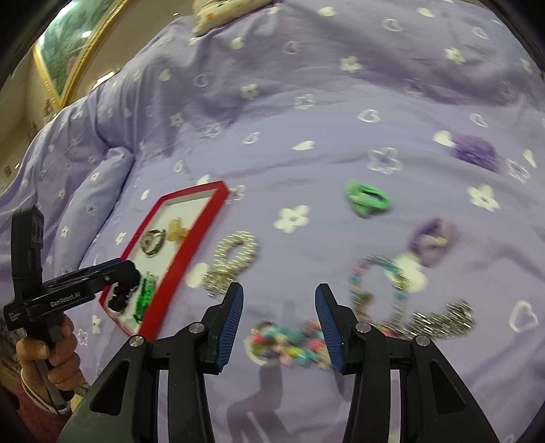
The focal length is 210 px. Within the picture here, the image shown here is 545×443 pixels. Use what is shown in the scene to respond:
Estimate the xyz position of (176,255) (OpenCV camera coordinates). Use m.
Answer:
(-0.137, 0.029, 0.263)

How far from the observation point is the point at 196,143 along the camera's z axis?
1.638 feet

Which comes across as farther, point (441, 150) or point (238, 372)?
point (441, 150)

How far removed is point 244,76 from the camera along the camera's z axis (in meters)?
0.406

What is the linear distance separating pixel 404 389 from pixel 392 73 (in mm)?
485

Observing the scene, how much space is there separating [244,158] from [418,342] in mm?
405

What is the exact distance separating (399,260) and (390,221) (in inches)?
1.83

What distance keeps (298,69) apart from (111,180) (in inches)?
29.42

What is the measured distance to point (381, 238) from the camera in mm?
191

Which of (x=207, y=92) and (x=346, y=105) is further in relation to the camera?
(x=207, y=92)

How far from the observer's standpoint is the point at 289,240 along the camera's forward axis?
0.237 meters

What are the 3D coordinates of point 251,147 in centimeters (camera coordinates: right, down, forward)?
(-5.1, -17.8, 40.2)

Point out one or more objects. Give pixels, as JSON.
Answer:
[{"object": "beaded chain", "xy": [290, 344]}]

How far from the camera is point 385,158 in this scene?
0.242 m

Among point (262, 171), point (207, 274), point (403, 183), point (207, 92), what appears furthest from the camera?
point (207, 92)

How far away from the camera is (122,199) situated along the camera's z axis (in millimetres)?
619

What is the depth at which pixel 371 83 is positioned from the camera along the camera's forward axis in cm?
32.2

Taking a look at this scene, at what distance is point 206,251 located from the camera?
28.5 cm
